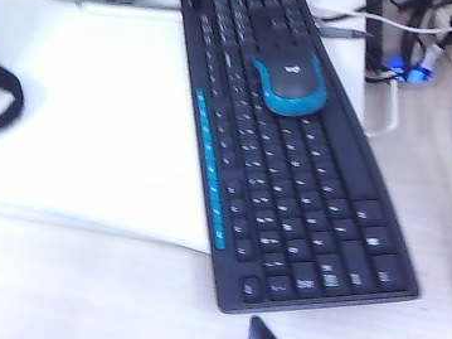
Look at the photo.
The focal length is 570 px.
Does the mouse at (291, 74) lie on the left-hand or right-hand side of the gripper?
Right.
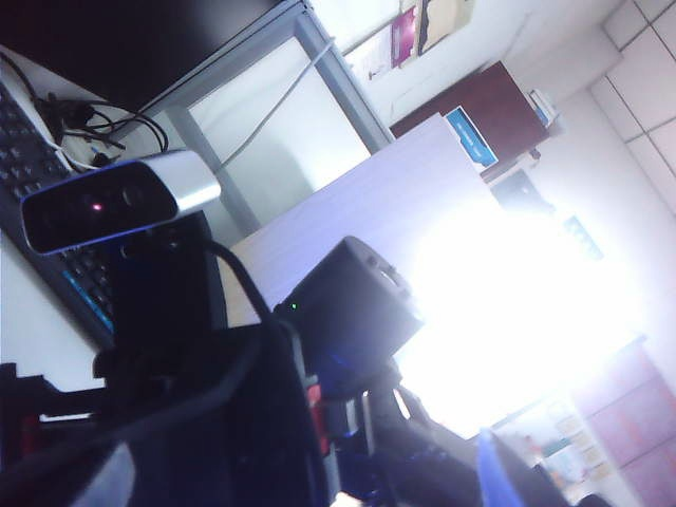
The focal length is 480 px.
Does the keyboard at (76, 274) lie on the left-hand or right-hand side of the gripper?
Left.
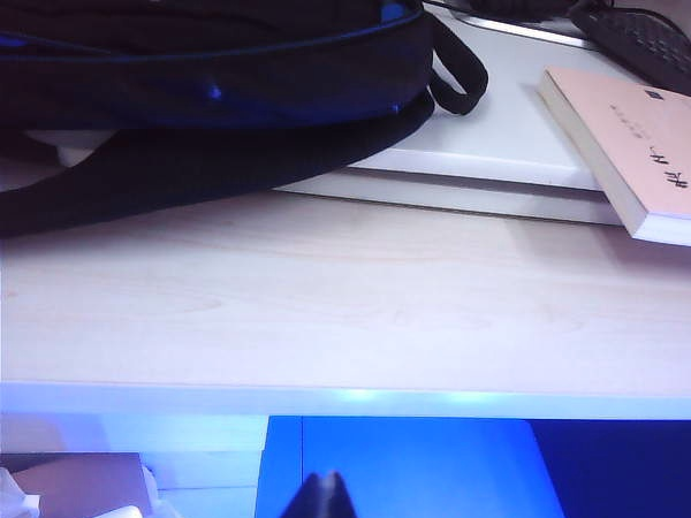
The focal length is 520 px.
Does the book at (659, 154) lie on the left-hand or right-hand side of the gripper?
Right.
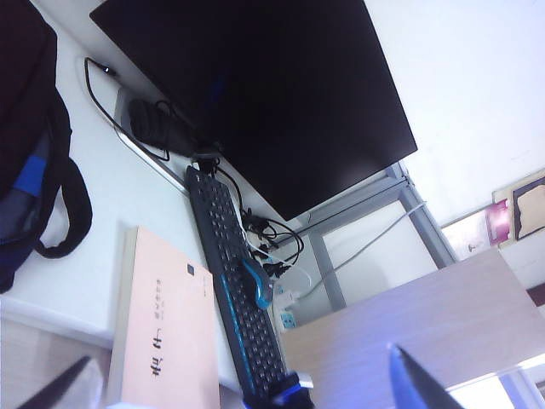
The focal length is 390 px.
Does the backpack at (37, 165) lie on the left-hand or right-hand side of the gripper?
Left.
